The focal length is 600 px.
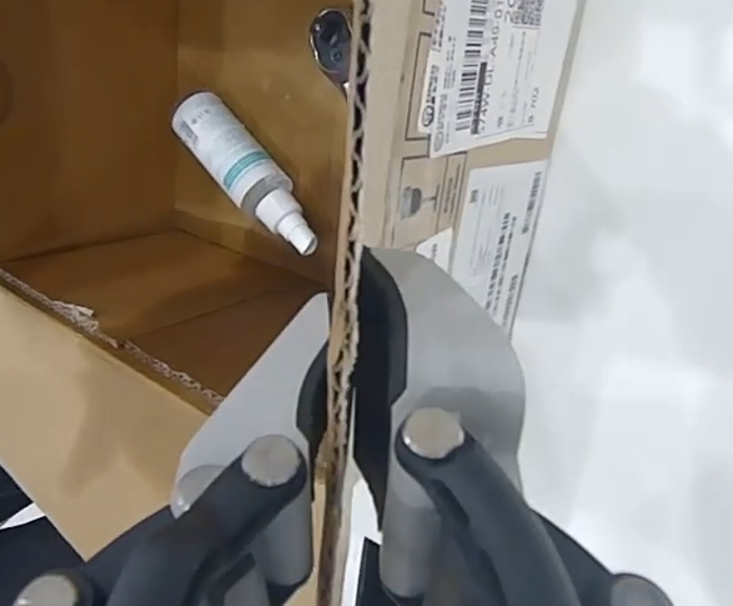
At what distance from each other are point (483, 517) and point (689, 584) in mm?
339

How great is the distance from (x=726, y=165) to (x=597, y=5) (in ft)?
0.324

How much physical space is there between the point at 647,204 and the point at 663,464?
0.141 metres

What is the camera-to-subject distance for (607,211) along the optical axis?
12.18 inches

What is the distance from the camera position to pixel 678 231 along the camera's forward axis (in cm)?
29.2

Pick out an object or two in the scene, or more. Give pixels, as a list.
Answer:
- open brown cardboard box (86,20)

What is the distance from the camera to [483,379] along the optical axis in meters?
0.089

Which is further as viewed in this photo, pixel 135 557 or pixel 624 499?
pixel 624 499

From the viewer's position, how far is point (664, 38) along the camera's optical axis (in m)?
0.269

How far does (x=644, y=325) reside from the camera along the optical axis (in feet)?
1.028

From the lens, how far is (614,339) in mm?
325

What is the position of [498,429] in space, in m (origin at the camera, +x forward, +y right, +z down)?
(0.084, 0.018, 0.018)

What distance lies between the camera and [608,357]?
0.329 m

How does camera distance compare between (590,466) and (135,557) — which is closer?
(135,557)

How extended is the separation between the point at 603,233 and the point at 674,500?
5.90 inches

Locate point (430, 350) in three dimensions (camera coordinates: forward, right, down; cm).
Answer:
(9.1, 0.9, 0.8)

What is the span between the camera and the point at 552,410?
35.8 cm

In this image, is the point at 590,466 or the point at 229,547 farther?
the point at 590,466
